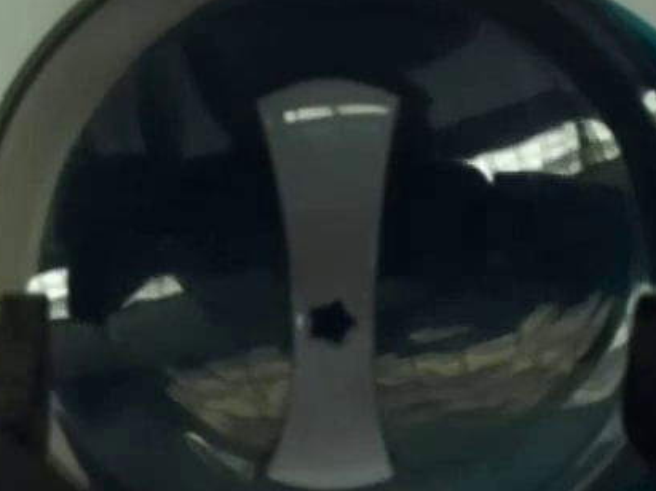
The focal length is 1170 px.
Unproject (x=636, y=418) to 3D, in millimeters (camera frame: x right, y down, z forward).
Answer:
(40, 23, 170)

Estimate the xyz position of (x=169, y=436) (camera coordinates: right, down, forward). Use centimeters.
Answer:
(-2.6, 3.2, 19.5)

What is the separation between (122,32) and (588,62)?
0.233 feet

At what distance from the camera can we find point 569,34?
0.18 metres

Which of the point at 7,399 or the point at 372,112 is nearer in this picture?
the point at 7,399

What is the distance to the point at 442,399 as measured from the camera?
0.641 feet

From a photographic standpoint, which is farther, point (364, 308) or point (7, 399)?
point (364, 308)

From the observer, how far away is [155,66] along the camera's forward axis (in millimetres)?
182

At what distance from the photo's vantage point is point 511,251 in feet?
0.62

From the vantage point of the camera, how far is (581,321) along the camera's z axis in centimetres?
19.2

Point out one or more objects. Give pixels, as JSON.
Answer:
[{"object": "greyish glass lid", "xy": [184, 141]}]

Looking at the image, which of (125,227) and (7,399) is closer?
(7,399)

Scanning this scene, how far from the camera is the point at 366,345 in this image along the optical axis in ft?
0.63

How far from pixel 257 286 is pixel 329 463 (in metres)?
0.03

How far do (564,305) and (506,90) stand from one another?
0.115 ft

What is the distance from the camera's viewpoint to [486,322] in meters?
0.19

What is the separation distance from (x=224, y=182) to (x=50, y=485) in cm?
8.5

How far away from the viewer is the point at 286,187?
186 millimetres
